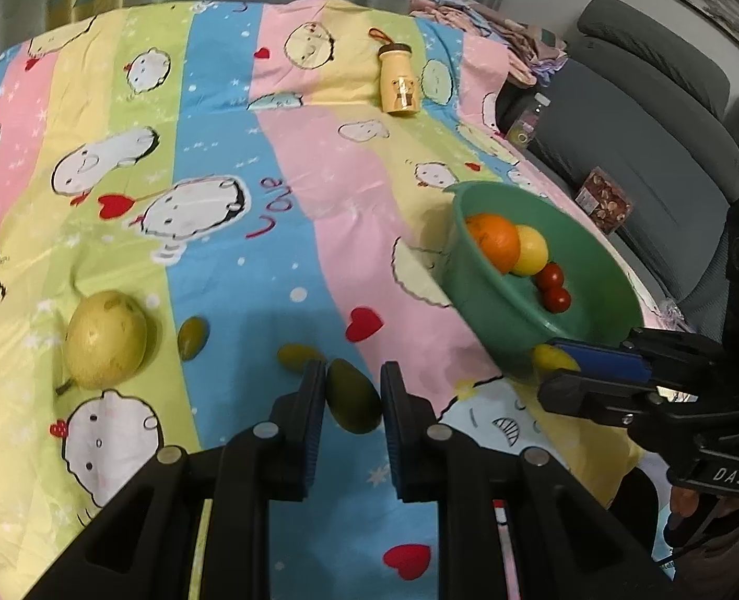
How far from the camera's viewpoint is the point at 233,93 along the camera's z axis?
413mm

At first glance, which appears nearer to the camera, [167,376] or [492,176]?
[167,376]

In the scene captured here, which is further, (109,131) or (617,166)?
(617,166)

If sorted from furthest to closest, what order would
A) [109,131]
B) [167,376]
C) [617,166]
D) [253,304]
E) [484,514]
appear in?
1. [617,166]
2. [109,131]
3. [253,304]
4. [167,376]
5. [484,514]

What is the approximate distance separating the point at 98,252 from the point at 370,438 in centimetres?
25.2

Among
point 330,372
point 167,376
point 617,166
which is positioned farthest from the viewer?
point 617,166

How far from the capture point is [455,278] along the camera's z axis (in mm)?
230

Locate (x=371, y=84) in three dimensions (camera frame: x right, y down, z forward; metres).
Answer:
(0.007, -0.410, 0.512)

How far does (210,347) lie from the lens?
0.199 meters

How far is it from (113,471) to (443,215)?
1.232 ft

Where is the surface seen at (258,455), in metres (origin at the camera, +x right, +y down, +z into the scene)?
(-0.027, 0.039, 0.069)

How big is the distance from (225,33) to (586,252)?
0.606m

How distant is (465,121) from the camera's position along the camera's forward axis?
64.1 centimetres

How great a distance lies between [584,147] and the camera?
58.3cm

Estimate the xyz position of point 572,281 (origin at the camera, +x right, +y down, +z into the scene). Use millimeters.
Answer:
(228, -19, 308)

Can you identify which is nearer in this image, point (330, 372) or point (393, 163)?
point (330, 372)

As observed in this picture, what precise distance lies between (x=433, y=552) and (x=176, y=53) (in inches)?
25.89

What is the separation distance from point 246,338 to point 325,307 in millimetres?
62

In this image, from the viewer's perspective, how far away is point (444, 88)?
58.9cm

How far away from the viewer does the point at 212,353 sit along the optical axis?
19.7 cm

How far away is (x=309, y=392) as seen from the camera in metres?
0.099

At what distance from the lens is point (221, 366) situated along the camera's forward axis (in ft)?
0.633

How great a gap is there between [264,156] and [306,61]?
0.850 feet
